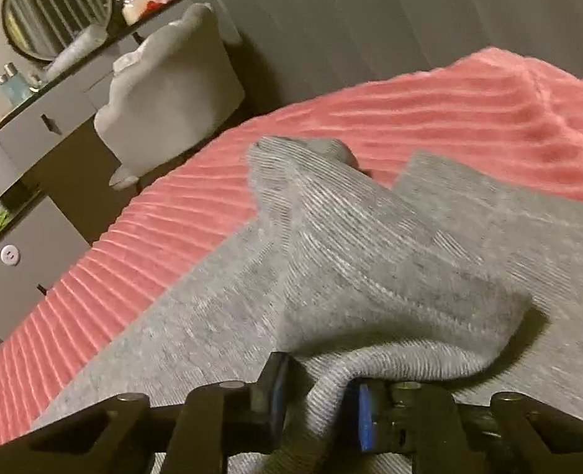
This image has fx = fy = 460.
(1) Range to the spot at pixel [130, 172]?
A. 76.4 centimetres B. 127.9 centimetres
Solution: B
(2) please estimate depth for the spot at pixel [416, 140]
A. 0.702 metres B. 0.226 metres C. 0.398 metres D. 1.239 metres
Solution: B
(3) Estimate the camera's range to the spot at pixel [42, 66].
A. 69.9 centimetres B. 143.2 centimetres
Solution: B
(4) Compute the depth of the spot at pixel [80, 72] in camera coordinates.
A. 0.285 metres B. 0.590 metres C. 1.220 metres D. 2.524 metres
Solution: C
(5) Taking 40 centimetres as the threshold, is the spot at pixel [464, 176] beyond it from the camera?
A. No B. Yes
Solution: A
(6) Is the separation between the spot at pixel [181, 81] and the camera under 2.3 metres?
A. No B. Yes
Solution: B
